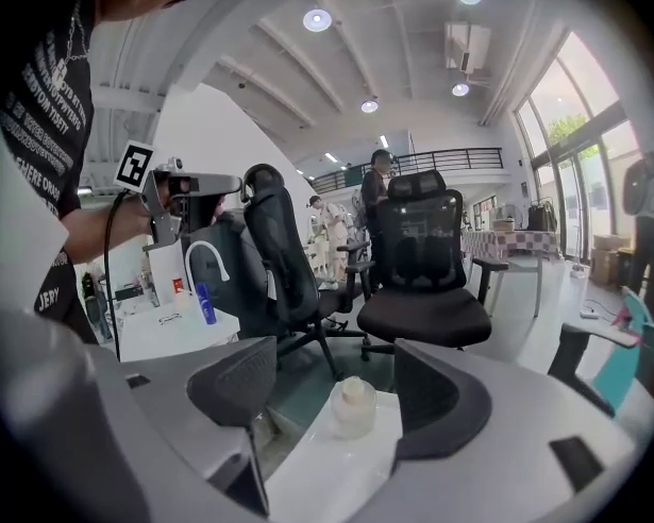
farther target (the small cloudy bottle at (354,408), pixel (302,166))	Pixel (302,166)
pixel (340,129) camera distance	5.45 meters
depth at pixel (361,247)	0.86 meters
Euclidean distance the small cloudy bottle at (354,408) to pixel (268,279)	0.77 meters
true distance pixel (313,281) to pixel (317,140)	7.50 meters
